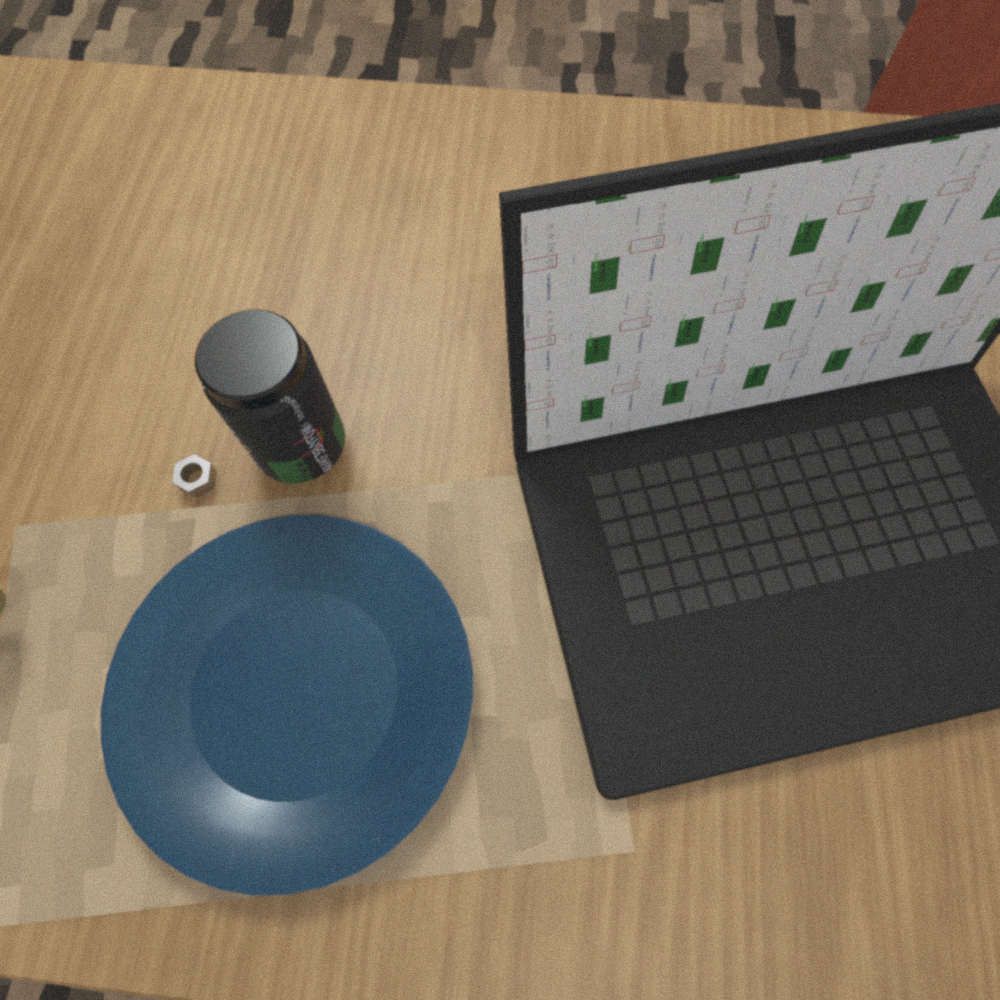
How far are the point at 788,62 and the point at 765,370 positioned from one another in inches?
59.03

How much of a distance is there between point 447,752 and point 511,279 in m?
0.285

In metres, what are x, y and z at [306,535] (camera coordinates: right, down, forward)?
(-0.135, 0.025, 0.525)

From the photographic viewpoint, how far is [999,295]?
505 millimetres

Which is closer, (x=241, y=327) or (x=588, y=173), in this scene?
(x=241, y=327)

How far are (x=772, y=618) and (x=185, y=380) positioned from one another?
18.59 inches

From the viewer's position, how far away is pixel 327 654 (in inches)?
19.87

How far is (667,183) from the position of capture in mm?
373

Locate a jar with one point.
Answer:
(271, 394)

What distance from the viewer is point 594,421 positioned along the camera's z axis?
528 millimetres

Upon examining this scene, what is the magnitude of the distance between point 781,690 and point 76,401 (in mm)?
559

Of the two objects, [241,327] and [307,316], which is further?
[307,316]

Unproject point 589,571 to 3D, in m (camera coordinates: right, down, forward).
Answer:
(0.061, 0.049, 0.516)

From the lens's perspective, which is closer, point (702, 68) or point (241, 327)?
point (241, 327)

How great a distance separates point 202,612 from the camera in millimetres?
511

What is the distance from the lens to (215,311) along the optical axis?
61.7 cm

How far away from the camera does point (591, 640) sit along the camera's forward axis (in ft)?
1.634

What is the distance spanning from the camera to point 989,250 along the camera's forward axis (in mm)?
465

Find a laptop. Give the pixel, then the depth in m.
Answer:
(764, 442), 0.552 m
